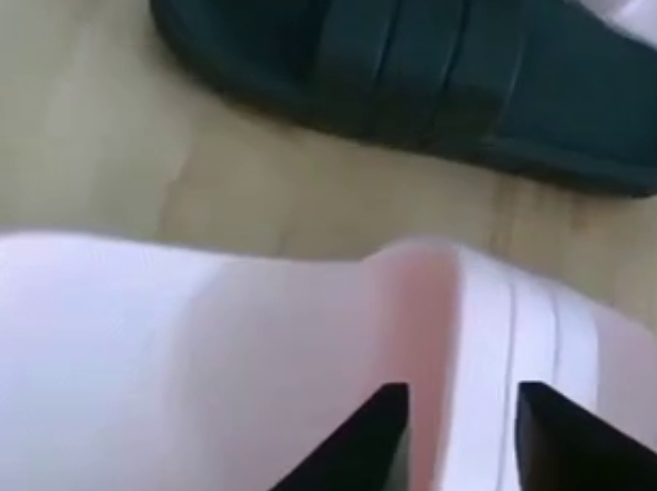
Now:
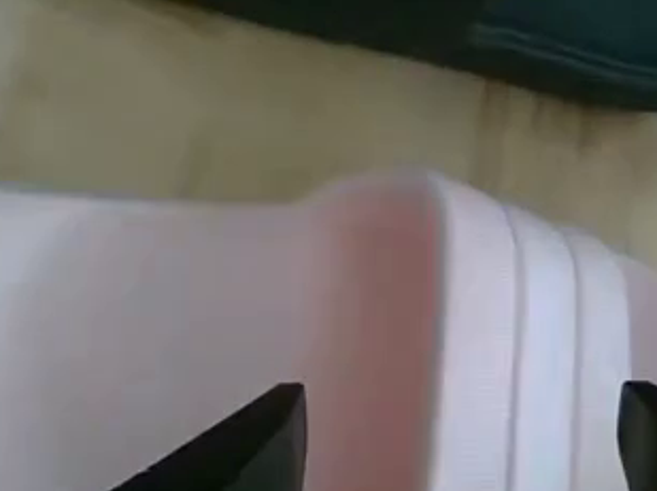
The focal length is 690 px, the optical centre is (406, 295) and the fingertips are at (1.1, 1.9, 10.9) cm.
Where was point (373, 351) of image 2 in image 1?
[412, 363]
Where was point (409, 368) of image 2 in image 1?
[435, 374]
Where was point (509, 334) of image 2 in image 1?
[503, 359]
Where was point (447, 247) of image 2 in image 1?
[461, 294]
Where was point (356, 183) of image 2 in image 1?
[400, 248]
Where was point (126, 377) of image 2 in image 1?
[247, 379]
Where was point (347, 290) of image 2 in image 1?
[396, 320]
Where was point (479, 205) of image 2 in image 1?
[485, 265]
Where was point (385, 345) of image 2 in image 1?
[420, 359]
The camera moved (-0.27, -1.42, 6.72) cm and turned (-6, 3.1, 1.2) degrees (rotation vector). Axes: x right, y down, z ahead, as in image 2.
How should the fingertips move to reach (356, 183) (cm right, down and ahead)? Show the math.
In image 1: (400, 248)
Lens distortion: small
Corrected for the turn = (400, 248) rotated by (6, -3.1, -1.2) degrees = (360, 175)
Disparity in y = 175 − 183 = -8 px, too small to triangulate
Depth ≈ 13.9 cm
Right of the camera = (x − centre x) × depth / focal length = (356 − 406) × 13.9 / 690 = -1.0 cm
Down from the camera = (y − centre y) × depth / focal length = (183 − 295) × 13.9 / 690 = -2.3 cm
From the fingertips = (right, down, depth) − fingertips = (-1.0, -2.3, 13.9) − (1.1, 1.9, 10.9) = (-2.1, -4.2, 3.0) cm
Would closing now pinch that exact spot? no
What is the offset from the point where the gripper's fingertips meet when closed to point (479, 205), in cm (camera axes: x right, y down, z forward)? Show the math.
In image 1: (485, 265)
Lens distortion: small
Corrected for the turn = (485, 265) rotated by (6, -3.1, -1.2) degrees = (447, 191)
Disparity in x = 447 − 479 = -32 px
Pixels from centre = 447 − 406 = 41 px
Depth = (focal length × move right − pixels from centre × move ahead) / disparity = (690 × (-0.27) − 41 × 6.72) / (-32) = (-186.3 − 275.52) / (-32) = -461.82 / (-32) = 14.4 cm
Right of the camera = (x − centre x) × depth / focal length = (479 − 406) × 14.4 / 690 = 1.5 cm
Down from the camera = (y − centre y) × depth / focal length = (205 − 295) × 14.4 / 690 = -1.9 cm
From the fingertips = (right, down, depth) − fingertips = (1.5, -1.9, 14.4) − (1.1, 1.9, 10.9) = (0.4, -3.8, 3.5) cm
Would closing now pinch that exact spot? no
